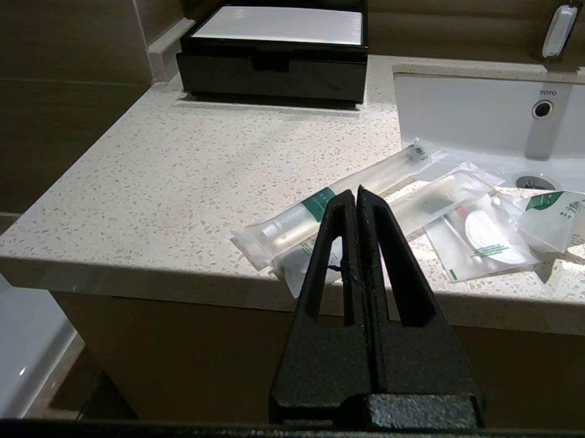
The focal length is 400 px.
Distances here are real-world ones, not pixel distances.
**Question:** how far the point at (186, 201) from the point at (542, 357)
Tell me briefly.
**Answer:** Close to 12.7 inches.

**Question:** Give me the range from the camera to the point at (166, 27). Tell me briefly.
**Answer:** 21.8 inches, roughly.

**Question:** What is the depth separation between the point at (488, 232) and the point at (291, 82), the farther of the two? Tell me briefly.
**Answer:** 6.5 inches behind.

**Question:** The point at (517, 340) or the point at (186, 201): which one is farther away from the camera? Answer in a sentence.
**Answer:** The point at (186, 201) is more distant.

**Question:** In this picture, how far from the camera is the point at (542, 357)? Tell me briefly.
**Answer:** Somewhere near 11.8 inches.

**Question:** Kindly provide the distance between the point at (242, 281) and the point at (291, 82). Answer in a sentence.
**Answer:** I get 10.6 inches.

